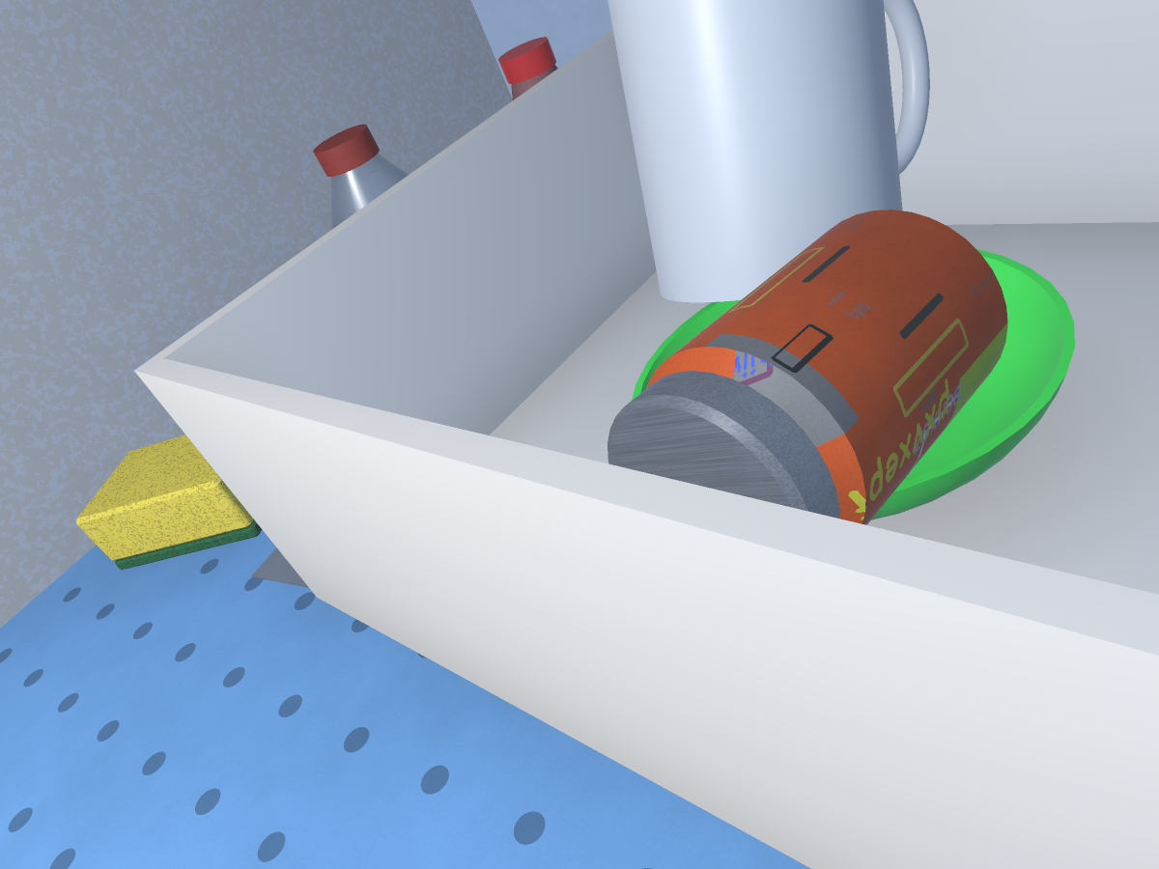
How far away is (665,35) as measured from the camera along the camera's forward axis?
0.277 metres

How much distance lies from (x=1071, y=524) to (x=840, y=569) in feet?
0.558

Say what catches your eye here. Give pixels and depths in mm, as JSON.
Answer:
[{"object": "jar", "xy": [826, 371], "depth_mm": 195}]

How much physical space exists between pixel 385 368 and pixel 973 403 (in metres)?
0.226

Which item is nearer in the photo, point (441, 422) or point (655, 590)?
point (655, 590)

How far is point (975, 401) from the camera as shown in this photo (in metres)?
0.299

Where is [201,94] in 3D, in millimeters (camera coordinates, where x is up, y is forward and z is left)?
(308, 792, 342)

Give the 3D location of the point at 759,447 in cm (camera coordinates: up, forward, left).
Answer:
(-0.3, 18.3, -3.8)

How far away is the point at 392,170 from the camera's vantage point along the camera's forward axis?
44.6cm

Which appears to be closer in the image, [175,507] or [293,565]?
[293,565]

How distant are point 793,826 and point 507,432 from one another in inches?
9.56

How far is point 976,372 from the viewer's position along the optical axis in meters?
0.232

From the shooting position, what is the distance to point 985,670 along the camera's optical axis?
11.6 centimetres

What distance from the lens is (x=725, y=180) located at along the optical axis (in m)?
0.284

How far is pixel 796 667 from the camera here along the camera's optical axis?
0.148 m

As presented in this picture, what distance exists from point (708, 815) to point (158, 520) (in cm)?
31.2

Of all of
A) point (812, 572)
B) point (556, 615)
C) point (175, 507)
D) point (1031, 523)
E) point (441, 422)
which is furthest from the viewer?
point (175, 507)

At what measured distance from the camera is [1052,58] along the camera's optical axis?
0.333 metres
